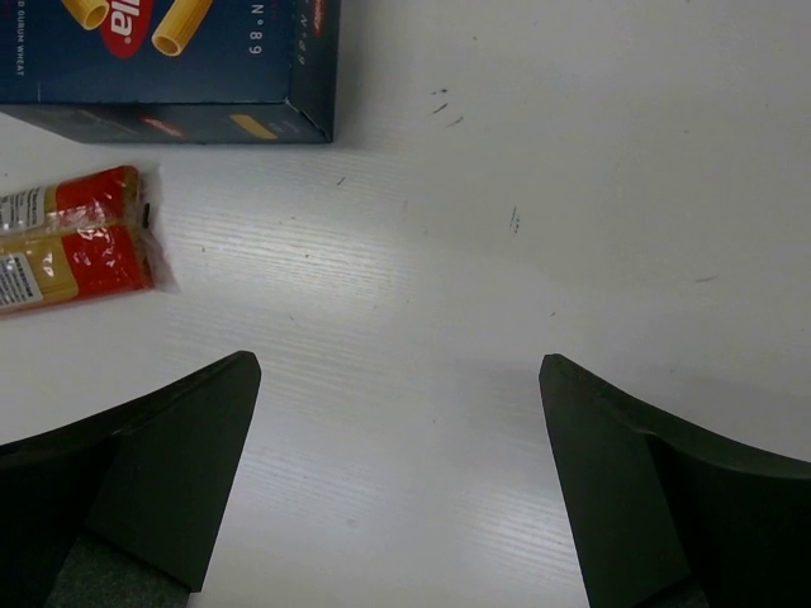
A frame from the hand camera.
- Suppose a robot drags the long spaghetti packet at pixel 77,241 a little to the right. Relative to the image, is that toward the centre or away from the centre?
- toward the centre
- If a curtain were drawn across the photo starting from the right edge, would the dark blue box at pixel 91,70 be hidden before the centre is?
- no
